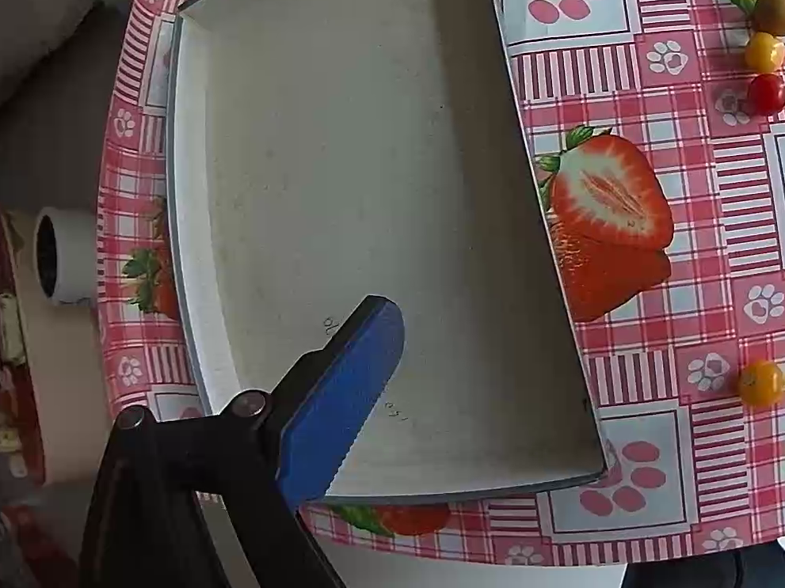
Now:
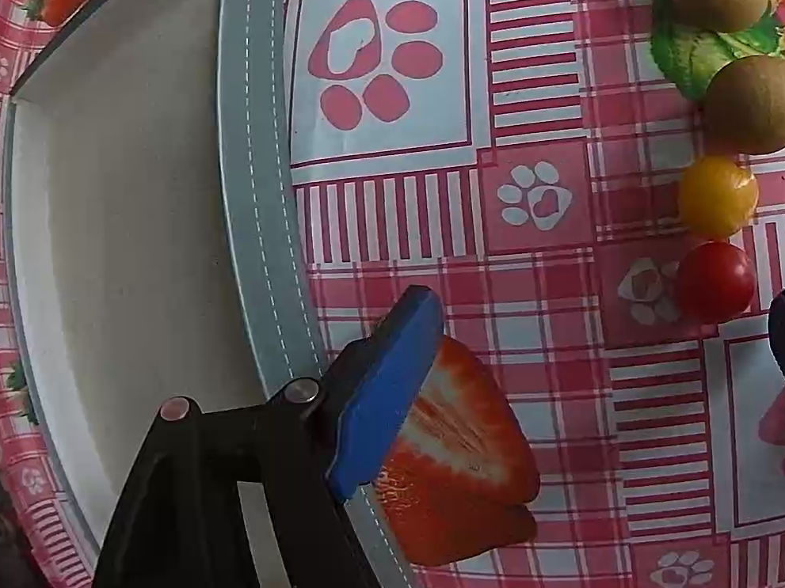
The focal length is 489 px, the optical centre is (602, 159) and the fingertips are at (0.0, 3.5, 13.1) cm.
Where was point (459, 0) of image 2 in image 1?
out of view
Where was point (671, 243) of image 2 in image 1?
[742, 81]
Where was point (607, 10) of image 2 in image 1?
out of view
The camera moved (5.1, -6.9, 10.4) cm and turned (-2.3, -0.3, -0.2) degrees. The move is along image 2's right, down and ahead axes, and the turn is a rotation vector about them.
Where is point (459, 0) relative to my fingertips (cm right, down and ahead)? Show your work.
In image 1: out of view, so can't triangulate
Depth ≈ 13.9 cm
Right of the camera ≈ -4.4 cm
Down from the camera ≈ -4.9 cm
From the fingertips = (right, down, depth) − fingertips = (-4.4, -4.9, 13.9) − (0.0, 3.5, 13.1) = (-4.4, -8.4, 0.8) cm
Between the fingers? no
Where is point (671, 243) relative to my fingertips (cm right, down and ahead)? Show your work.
In image 1: (742, 81)
Lens distortion: small
With the camera's turn undone = (742, 81) rotated by (2.3, 0.3, 0.2) degrees = (746, 61)
Parallax in y = 61 − 243 = -182 px
Pixels from centre = 61 − 159 = -98 px
Depth = (focal length × move down − pixels from centre × move ahead) / parallax = (489 × (-6.9) − (-98) × 10.4) / (-182) = (-3374.1 − (-1019.2)) / (-182) = -2354.9 / (-182) = 12.9 cm
Right of the camera = (x − centre x) × depth / focal length = (671 − 602) × 12.9 / 489 = 1.8 cm
Down from the camera = (y − centre y) × depth / focal length = (243 − 159) × 12.9 / 489 = 2.2 cm
From the fingertips = (right, down, depth) − fingertips = (1.8, 2.2, 12.9) − (0.0, 3.5, 13.1) = (1.8, -1.3, -0.2) cm
Between the fingers? maybe
